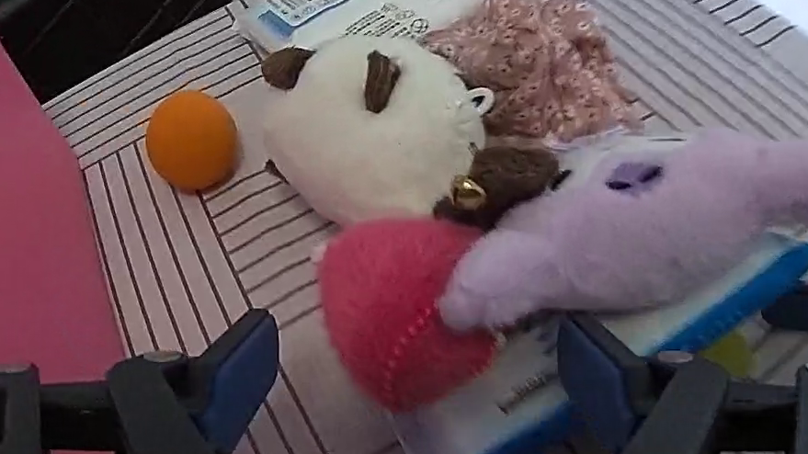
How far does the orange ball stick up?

0.036 m.

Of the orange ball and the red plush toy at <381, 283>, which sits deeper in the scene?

The orange ball.

